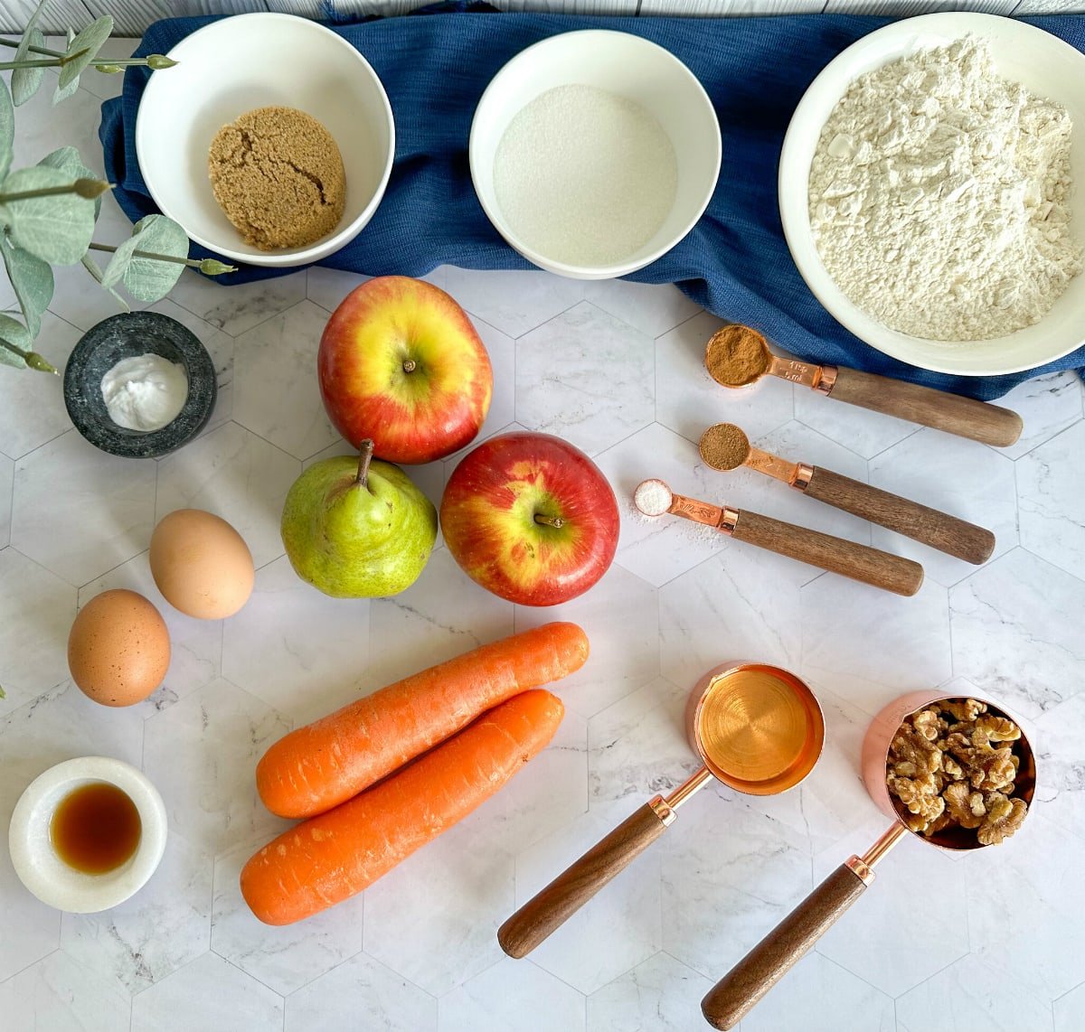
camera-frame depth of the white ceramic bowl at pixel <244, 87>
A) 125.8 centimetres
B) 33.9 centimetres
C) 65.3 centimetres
C)
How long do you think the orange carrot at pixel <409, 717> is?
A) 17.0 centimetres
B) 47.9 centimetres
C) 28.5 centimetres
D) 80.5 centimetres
A)
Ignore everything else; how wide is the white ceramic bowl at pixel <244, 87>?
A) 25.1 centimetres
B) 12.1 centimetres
B)
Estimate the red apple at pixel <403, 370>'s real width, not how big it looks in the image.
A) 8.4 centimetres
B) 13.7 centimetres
A)
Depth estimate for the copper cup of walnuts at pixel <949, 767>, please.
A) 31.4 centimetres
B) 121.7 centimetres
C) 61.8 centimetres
C)
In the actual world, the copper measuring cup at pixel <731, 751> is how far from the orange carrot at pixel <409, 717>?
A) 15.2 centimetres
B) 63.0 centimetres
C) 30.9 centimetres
A)
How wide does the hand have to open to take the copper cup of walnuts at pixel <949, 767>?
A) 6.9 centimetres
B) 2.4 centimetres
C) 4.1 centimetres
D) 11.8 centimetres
A)
